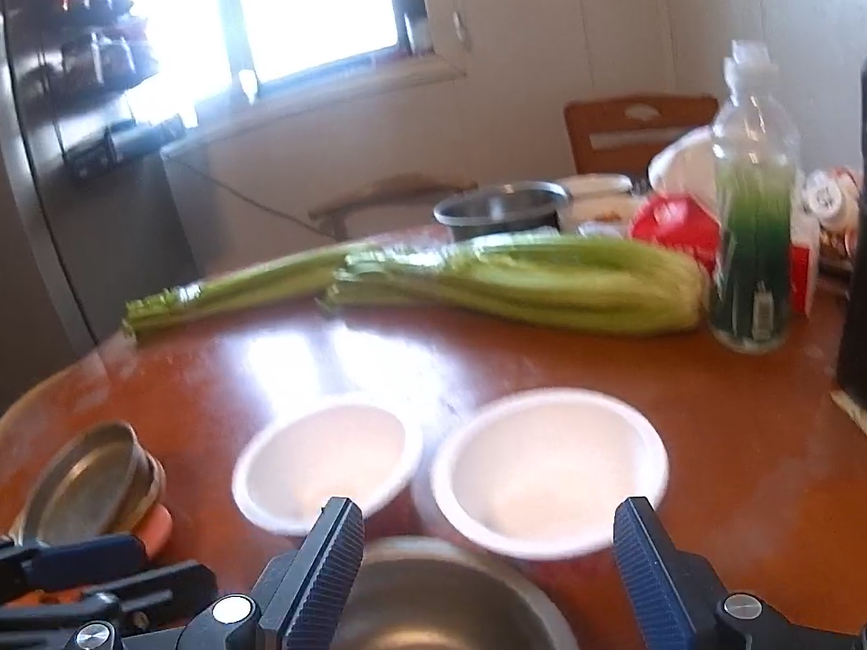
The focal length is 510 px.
(1) Would a 5.8 centimetres slot accommodate the smaller white bowl widthwise?
Solution: no
(2) please estimate depth for the smaller white bowl
[cm]
Solution: Roughly 28.7 centimetres from the viewpoint.
